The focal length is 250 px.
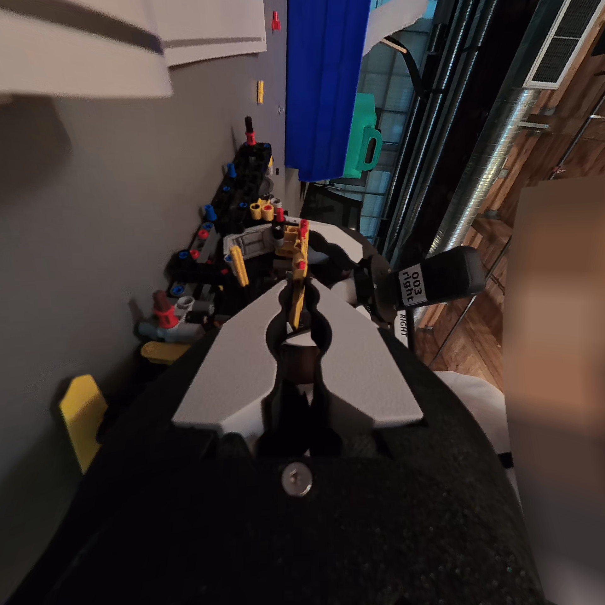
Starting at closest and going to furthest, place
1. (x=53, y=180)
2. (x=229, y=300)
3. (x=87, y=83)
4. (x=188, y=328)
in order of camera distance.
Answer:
(x=87, y=83), (x=53, y=180), (x=188, y=328), (x=229, y=300)

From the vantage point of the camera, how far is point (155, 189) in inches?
4.35

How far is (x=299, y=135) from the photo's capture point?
40.8 centimetres

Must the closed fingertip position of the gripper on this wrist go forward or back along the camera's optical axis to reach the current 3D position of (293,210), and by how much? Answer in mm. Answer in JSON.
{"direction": "forward", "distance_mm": 514}

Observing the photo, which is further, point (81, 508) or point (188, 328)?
point (188, 328)

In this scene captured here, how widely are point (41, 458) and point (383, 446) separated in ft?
0.320

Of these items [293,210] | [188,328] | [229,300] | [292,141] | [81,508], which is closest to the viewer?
[81,508]

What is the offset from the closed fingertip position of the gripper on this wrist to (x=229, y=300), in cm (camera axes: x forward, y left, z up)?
(-1.5, 4.0, -1.3)

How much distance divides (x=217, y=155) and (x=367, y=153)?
132.8 cm

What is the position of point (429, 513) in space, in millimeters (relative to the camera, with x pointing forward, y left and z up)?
(45, -23, -38)

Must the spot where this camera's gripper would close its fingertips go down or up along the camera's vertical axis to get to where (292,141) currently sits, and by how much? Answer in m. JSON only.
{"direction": "up", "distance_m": 0.249}

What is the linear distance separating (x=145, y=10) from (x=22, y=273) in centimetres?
6.5

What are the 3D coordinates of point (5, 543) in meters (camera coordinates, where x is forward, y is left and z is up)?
(0.068, 0.079, -0.064)

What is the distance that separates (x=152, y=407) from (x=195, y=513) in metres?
0.032

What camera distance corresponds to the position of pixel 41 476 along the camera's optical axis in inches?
2.96

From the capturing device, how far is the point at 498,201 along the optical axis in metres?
3.789

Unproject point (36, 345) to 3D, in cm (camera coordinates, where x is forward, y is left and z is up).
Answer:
(6.9, 7.3, -1.2)

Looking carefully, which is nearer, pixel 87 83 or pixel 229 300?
pixel 87 83

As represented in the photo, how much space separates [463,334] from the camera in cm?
382.6

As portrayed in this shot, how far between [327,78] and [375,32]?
0.238 feet

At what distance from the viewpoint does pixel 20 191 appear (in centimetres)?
6.2

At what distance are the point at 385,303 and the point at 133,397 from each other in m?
0.220

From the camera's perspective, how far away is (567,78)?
2892 millimetres

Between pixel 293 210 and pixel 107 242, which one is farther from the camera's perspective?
pixel 293 210

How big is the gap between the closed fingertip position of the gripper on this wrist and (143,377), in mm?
95

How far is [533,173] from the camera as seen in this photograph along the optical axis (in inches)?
127.91

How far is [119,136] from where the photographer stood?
8.9cm
